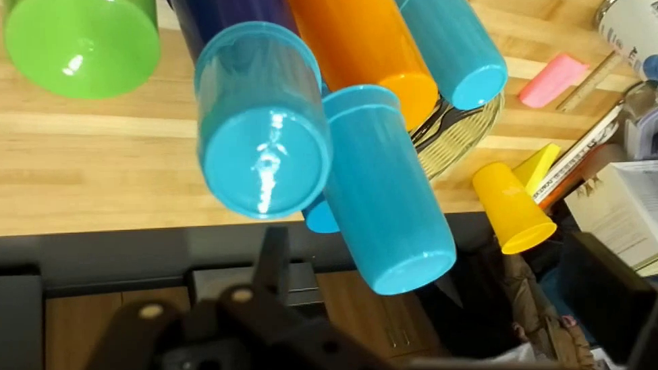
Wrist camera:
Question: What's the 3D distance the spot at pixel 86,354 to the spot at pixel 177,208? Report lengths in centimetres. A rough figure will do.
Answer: 176

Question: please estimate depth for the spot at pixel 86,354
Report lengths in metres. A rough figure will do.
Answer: 2.02

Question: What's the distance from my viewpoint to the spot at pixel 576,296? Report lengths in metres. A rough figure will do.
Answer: 0.15

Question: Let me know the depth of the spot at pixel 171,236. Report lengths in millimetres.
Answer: 2080

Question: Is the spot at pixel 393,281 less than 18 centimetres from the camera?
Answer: No

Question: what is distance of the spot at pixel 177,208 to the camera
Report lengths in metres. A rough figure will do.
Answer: 0.60

